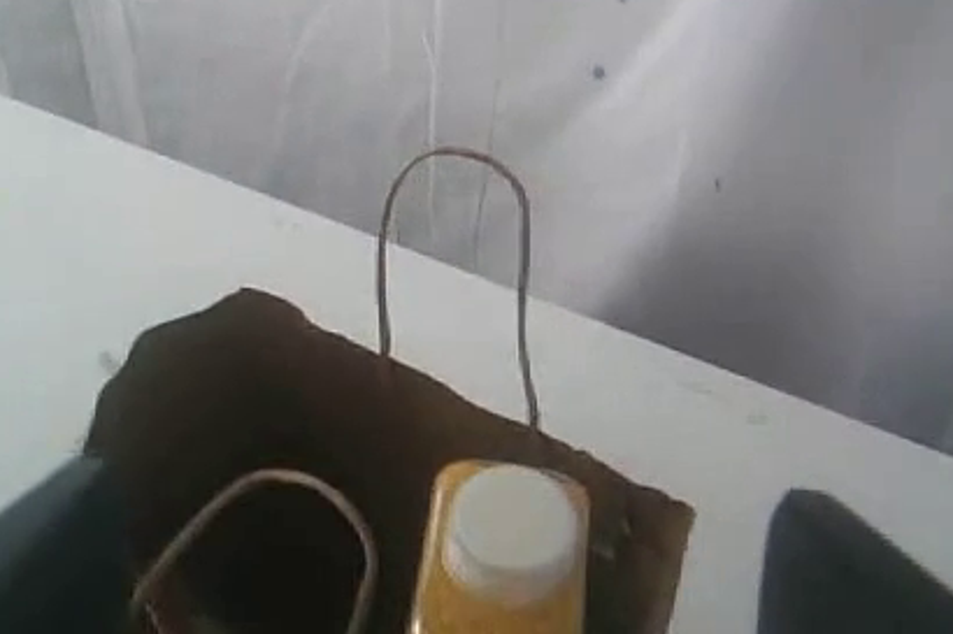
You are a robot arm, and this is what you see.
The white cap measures 4 cm across.
